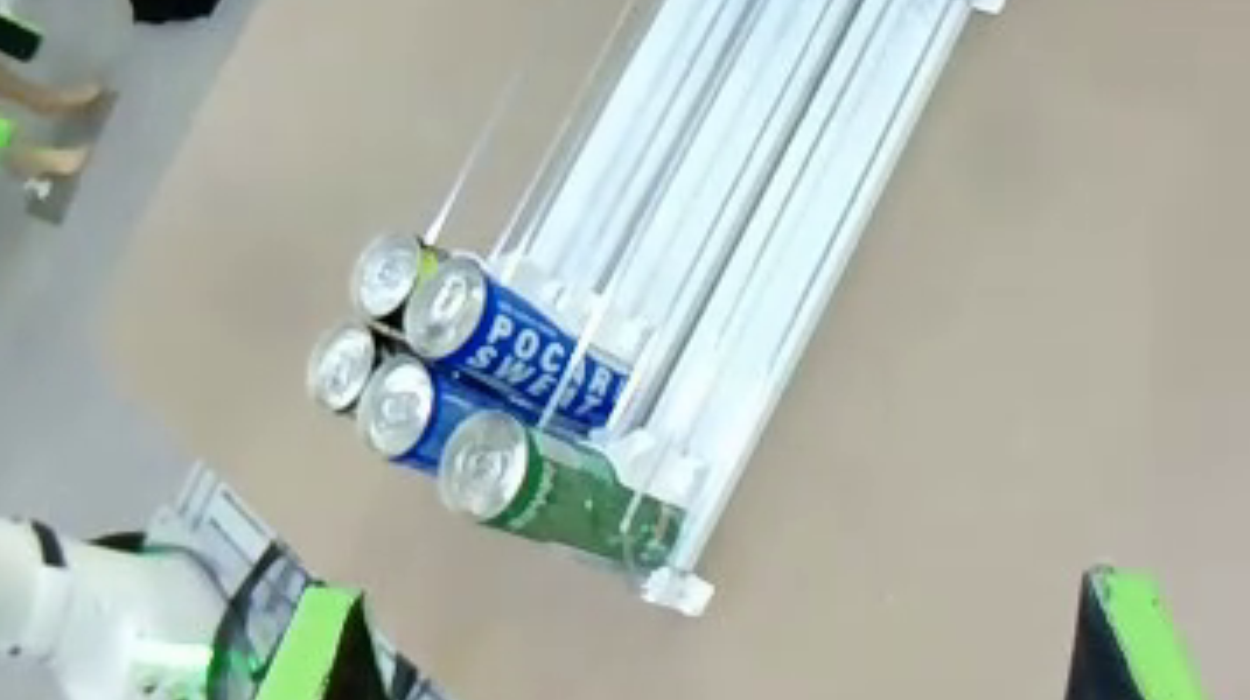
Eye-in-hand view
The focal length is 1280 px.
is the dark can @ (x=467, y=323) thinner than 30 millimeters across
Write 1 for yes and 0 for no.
0
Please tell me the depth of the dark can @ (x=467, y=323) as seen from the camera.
Looking through the camera, the dark can @ (x=467, y=323) is about 601 millimeters away.
